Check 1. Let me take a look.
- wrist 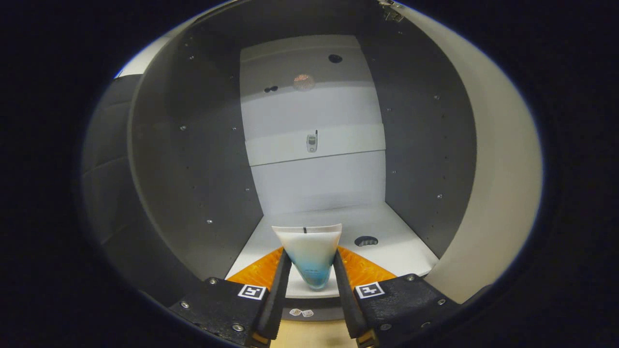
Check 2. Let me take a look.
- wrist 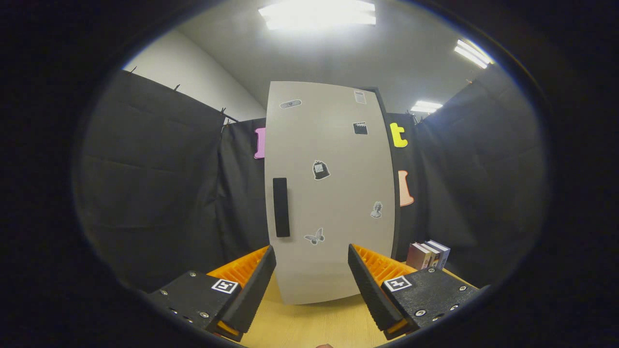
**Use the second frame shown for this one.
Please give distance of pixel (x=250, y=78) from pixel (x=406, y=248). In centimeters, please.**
278.0 cm

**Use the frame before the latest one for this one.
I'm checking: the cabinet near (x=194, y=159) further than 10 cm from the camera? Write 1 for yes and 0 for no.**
1

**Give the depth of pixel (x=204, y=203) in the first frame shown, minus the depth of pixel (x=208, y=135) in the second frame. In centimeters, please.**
-80.4 cm

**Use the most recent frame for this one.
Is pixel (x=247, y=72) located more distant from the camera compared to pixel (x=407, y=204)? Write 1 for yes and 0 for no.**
1

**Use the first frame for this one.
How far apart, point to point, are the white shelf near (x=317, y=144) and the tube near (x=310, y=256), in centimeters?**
29.0 cm

